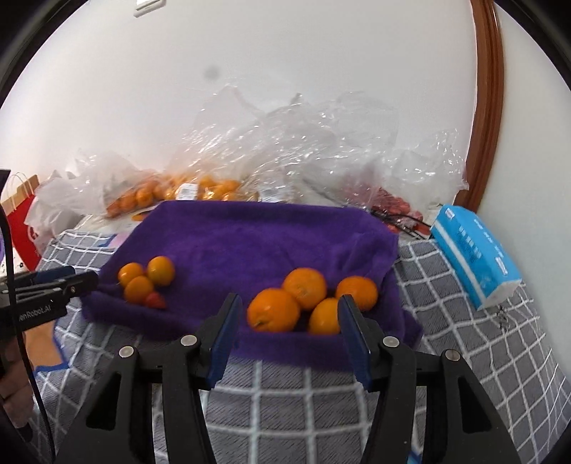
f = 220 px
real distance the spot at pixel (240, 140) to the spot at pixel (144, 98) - 28 centimeters
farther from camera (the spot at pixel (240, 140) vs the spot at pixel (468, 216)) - the spot at pixel (240, 140)
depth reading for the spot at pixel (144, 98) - 33 centimeters
